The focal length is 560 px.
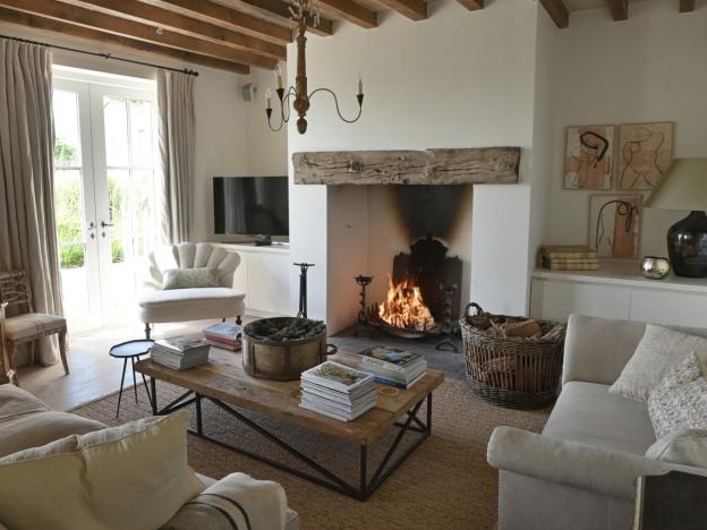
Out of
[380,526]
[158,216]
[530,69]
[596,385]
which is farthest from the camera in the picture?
[158,216]

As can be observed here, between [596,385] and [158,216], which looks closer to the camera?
[596,385]

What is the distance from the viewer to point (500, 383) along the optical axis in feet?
11.6

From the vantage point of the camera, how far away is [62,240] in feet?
15.5

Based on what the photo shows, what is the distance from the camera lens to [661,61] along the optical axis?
428cm

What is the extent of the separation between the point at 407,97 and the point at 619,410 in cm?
274

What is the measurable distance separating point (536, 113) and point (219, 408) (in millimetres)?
2924

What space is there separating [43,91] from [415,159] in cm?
293

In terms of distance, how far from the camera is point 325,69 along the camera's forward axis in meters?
4.67

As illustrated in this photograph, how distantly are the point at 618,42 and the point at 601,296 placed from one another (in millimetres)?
1934

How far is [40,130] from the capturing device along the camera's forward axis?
4.17 m

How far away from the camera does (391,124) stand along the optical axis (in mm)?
4440

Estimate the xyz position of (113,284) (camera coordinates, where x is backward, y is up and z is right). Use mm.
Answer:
(-5247, -189, -2301)

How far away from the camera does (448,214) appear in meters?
4.94

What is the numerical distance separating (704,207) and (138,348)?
11.7 ft

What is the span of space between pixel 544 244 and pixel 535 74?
1.37 meters

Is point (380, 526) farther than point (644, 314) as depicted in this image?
No

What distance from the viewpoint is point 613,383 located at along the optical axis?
112 inches

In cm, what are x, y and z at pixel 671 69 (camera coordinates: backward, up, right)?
(-426, 142, 229)

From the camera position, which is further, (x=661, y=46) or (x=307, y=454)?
(x=661, y=46)

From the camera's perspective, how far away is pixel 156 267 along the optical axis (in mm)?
4980

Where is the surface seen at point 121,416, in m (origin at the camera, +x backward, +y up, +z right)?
(-3.33, -0.91, -1.40)

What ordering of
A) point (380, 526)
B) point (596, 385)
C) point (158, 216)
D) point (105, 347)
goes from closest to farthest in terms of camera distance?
1. point (380, 526)
2. point (596, 385)
3. point (105, 347)
4. point (158, 216)
